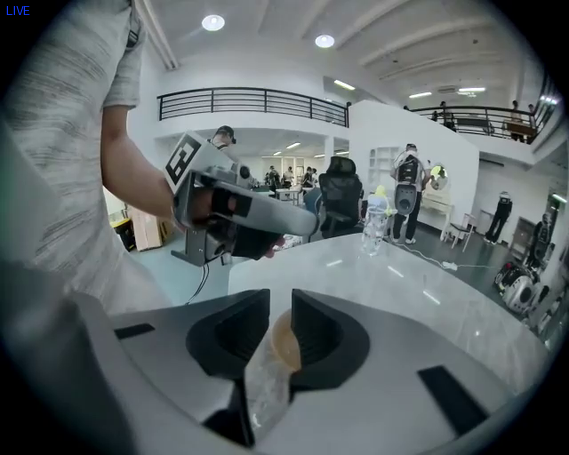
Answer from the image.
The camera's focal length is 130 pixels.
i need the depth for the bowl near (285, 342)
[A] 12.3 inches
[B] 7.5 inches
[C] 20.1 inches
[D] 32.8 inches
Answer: B
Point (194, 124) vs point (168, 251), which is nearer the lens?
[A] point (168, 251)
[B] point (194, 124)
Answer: A
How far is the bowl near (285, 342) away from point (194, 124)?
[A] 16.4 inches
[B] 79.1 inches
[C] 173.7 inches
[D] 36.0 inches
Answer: C
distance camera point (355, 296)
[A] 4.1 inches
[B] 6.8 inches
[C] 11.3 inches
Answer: C
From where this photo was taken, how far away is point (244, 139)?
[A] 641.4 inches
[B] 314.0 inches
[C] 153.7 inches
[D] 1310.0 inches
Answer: C
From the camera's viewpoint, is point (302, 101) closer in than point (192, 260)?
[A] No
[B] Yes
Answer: A
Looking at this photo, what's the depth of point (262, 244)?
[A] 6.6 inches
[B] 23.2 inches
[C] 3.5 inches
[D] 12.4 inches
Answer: A
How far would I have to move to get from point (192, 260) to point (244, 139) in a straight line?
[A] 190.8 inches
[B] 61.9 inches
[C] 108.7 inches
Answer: A
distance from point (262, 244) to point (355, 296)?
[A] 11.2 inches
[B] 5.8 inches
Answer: A
